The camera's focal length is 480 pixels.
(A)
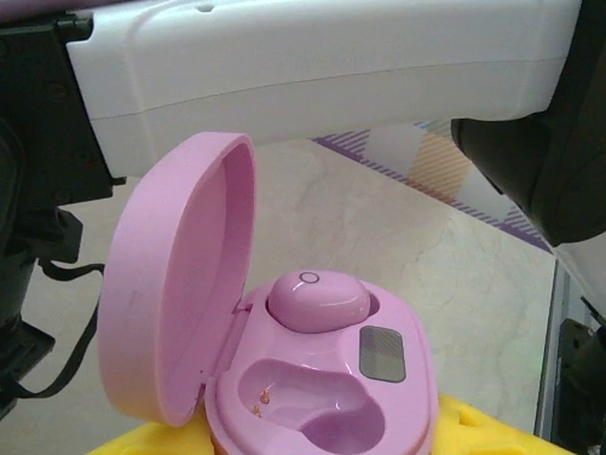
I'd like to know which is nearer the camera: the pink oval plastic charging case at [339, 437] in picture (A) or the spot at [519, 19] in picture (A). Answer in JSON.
{"estimate": "pink oval plastic charging case at [339, 437] in picture (A)"}

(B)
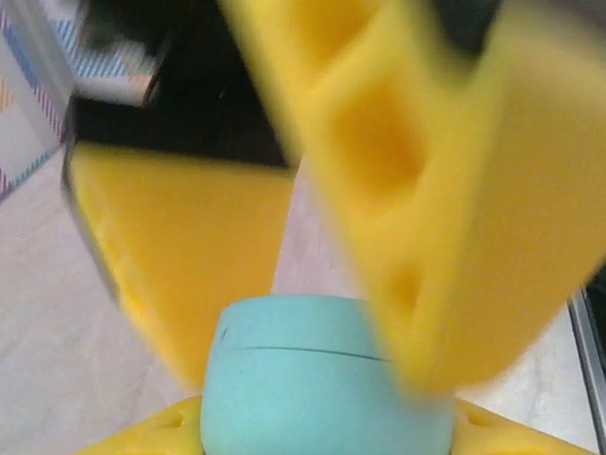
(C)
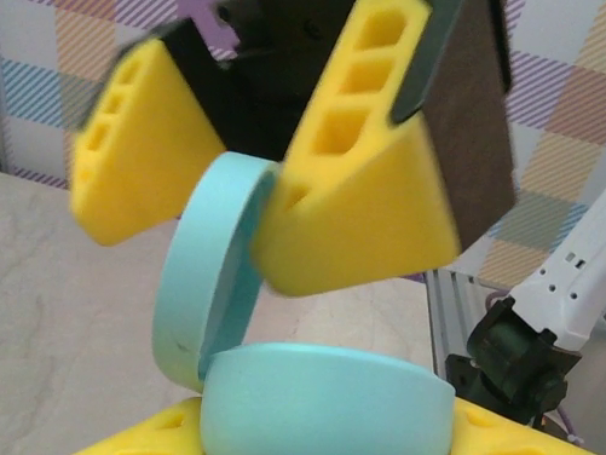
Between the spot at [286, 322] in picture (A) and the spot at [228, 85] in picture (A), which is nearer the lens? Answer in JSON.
{"estimate": "spot at [286, 322] in picture (A)"}

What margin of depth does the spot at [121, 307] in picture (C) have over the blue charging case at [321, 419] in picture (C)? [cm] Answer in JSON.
{"estimate_cm": 48.8}

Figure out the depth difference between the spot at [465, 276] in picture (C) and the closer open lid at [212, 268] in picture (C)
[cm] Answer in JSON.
{"estimate_cm": 68.4}

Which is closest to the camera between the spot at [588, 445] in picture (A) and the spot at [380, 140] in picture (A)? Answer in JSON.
{"estimate": "spot at [588, 445] in picture (A)"}

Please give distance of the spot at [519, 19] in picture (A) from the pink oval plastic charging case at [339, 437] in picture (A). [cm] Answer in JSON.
{"estimate_cm": 16.6}

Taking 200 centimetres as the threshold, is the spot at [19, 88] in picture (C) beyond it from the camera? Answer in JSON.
{"estimate": false}

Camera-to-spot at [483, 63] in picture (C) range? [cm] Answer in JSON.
{"estimate_cm": 8.8}

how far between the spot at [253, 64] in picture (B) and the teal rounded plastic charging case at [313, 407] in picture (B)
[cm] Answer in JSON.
{"estimate_cm": 9.4}

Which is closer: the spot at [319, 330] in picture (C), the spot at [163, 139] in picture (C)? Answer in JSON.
{"estimate": "spot at [163, 139] in picture (C)"}

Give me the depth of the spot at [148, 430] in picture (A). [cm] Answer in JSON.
{"estimate_cm": 7.3}

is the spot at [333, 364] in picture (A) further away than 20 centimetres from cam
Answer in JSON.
{"estimate": false}

